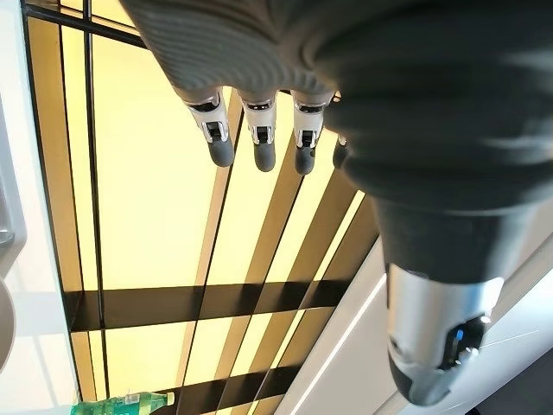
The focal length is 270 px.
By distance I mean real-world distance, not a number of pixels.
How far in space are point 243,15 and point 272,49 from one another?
1.0cm

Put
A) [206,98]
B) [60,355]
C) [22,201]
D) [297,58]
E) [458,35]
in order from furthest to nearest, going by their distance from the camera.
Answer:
[60,355], [22,201], [206,98], [297,58], [458,35]

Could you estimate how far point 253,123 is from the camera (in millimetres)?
155

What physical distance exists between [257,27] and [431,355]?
3.79 inches

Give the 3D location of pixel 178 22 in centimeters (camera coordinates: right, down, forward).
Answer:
(-2.6, -5.0, 6.8)

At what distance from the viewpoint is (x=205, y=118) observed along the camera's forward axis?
0.433 ft

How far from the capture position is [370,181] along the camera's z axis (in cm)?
6.5

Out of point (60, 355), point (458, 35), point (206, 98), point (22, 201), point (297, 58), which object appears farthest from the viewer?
point (60, 355)

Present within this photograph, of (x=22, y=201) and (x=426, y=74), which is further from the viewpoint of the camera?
(x=22, y=201)

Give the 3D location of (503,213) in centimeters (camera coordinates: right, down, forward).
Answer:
(4.4, -0.2, 5.4)

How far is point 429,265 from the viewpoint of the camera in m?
0.064

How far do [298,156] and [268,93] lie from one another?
75 millimetres

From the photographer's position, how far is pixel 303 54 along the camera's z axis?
6.5 centimetres

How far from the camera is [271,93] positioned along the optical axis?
117mm

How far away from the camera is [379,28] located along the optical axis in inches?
1.94

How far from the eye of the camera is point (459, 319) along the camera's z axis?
0.222 feet

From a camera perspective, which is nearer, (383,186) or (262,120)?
(383,186)

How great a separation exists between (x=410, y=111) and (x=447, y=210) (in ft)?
0.071

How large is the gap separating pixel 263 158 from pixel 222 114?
54mm

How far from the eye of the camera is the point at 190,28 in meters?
0.069

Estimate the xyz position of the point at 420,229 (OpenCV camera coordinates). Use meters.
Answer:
(0.031, 0.001, 0.062)

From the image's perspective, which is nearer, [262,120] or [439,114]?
[439,114]

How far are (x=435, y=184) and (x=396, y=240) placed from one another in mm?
17
